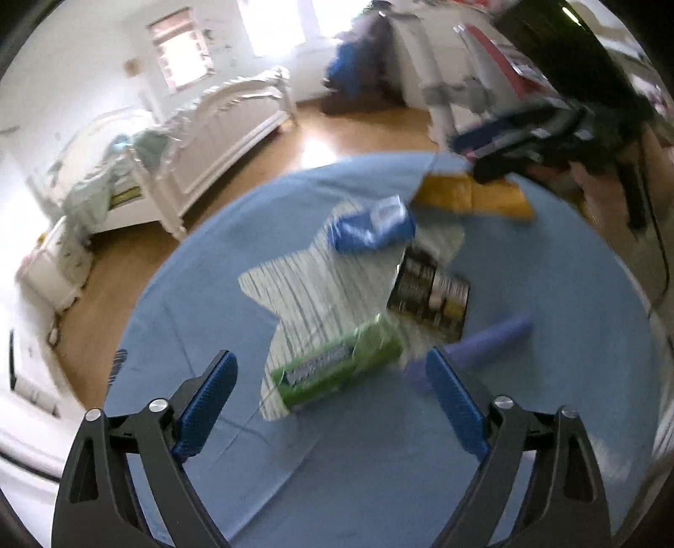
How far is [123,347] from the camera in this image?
203 mm

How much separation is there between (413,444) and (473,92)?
30.30 inches

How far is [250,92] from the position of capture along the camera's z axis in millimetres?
1621

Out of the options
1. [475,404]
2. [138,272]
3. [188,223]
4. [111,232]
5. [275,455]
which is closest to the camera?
[475,404]

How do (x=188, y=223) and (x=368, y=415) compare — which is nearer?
(x=368, y=415)

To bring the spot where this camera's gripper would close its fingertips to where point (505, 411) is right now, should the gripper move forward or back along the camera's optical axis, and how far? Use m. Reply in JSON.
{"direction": "back", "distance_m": 0.070}

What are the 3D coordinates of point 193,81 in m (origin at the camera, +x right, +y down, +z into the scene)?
(-2.002, -2.901, 2.524)

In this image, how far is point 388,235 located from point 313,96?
362.8 centimetres

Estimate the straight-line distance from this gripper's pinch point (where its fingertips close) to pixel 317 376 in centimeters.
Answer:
2.7

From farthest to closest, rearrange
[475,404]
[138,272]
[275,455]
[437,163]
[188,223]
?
[188,223], [138,272], [437,163], [275,455], [475,404]

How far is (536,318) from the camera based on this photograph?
0.497 ft

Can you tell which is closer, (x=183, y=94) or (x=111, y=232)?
(x=111, y=232)

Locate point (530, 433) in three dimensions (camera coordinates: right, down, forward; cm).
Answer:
(6.0, 4.6, 5.0)

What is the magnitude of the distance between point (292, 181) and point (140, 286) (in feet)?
4.699

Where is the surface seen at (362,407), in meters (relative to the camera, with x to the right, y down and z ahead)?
(0.019, 0.077, 0.146)

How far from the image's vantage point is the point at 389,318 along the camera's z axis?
184 millimetres

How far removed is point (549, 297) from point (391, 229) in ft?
0.491

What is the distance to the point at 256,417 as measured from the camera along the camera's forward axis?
0.152 m

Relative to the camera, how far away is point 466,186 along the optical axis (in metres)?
0.211

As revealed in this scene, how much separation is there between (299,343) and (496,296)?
6.10 inches

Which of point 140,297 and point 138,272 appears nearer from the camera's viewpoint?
point 140,297

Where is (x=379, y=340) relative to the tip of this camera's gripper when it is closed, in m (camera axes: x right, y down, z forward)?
(0.030, 0.001, 0.023)

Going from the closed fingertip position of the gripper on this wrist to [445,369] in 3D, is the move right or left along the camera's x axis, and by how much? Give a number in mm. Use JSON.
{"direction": "right", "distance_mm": 44}

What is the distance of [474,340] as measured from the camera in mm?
153

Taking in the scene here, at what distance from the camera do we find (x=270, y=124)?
2001 mm

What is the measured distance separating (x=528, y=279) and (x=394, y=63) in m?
2.825

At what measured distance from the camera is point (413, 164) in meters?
0.300
